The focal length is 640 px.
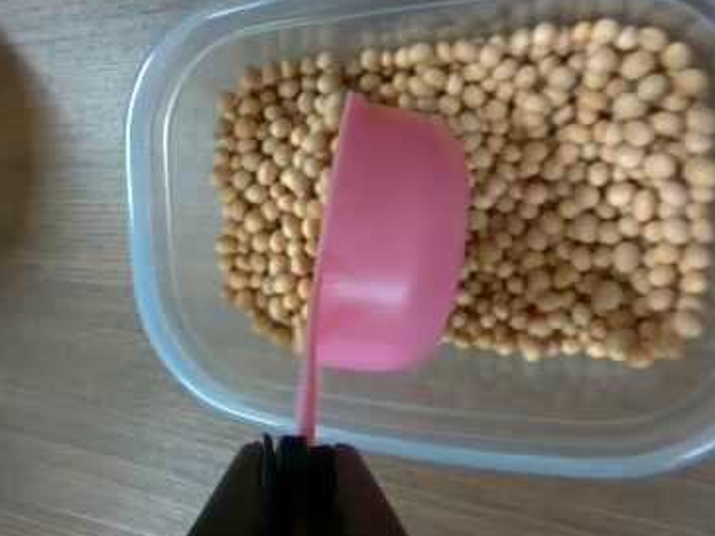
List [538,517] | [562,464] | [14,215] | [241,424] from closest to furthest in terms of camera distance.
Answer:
[562,464], [538,517], [241,424], [14,215]

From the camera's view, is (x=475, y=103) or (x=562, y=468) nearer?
(x=562, y=468)

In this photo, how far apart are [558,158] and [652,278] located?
1.50 inches

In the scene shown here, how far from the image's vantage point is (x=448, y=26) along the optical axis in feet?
0.532

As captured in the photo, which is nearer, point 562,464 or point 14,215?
point 562,464

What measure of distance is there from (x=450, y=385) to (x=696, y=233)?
2.76 inches

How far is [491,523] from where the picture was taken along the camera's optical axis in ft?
0.780

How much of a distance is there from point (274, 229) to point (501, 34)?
83 mm

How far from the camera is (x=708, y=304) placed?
0.154 metres

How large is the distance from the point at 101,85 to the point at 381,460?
7.51 inches

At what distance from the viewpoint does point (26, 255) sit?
0.291 m

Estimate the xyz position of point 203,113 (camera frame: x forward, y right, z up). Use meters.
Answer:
(0.182, -0.045, 0.045)

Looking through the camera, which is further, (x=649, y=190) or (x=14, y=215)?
(x=14, y=215)

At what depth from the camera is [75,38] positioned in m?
0.259

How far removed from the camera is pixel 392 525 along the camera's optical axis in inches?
2.80

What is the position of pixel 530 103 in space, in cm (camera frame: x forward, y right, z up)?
(16.9, 4.5, 4.3)

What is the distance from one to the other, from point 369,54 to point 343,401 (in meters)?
0.096

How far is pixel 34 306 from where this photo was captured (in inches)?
11.59

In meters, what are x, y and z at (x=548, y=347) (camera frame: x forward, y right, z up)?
(0.176, 0.050, -0.021)

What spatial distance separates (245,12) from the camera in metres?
0.160

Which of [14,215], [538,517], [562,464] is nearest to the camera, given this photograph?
[562,464]

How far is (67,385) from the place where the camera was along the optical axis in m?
0.297

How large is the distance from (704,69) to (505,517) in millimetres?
162
